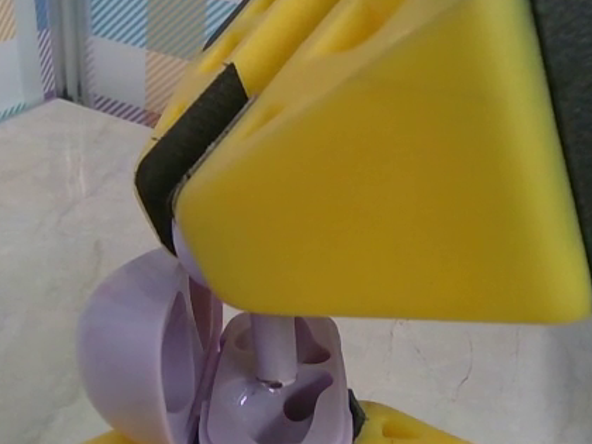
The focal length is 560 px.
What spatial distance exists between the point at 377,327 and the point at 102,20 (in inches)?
22.88

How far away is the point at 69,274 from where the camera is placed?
0.465m

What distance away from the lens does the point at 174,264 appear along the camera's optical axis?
0.250 feet

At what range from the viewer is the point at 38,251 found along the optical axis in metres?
0.483

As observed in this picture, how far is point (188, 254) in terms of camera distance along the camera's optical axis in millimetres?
65

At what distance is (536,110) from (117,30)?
80.9cm

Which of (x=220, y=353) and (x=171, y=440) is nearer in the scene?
(x=171, y=440)

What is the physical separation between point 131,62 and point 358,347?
54.5 centimetres

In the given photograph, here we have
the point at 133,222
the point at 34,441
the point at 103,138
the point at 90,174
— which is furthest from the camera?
the point at 103,138

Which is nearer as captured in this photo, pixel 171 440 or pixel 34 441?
pixel 171 440

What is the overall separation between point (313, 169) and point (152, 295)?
0.029 meters

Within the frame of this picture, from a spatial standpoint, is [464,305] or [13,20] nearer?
[464,305]

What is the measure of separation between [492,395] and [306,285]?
423 mm

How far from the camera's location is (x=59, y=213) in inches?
21.10

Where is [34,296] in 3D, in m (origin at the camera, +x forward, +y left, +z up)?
(0.436, 0.211, -0.060)

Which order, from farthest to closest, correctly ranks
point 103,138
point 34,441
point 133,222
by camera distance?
1. point 103,138
2. point 133,222
3. point 34,441

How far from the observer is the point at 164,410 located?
63 millimetres

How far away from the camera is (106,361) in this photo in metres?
0.064

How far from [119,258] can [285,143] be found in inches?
18.57

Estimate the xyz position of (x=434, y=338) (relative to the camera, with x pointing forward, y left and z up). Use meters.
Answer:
(0.477, -0.118, -0.100)

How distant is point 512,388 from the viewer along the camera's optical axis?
44.4 cm

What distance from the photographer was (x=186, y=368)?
2.95 inches

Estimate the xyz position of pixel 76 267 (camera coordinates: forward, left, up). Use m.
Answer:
(0.474, 0.191, -0.039)
